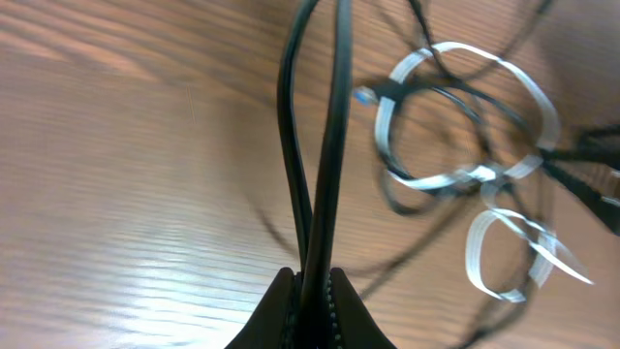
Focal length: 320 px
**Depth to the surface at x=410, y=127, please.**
roughly 28.7 centimetres

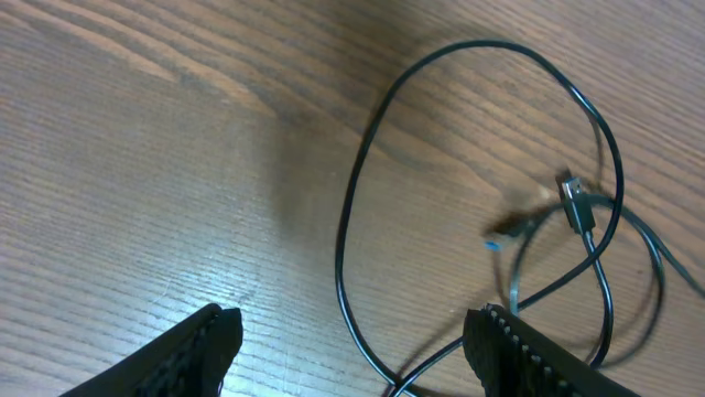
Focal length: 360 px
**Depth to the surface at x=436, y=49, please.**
roughly 24.0 centimetres

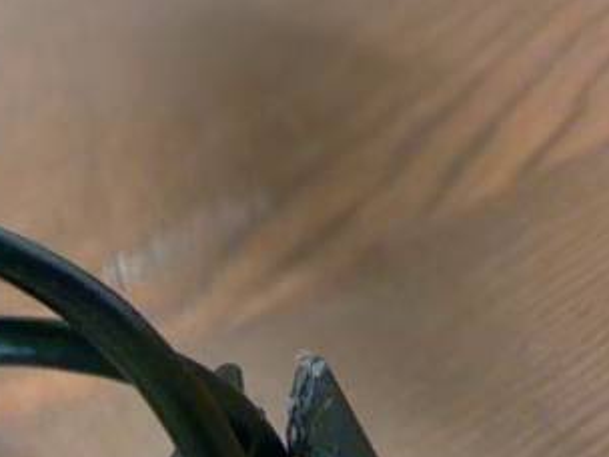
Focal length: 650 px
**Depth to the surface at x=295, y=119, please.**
roughly 31.2 centimetres

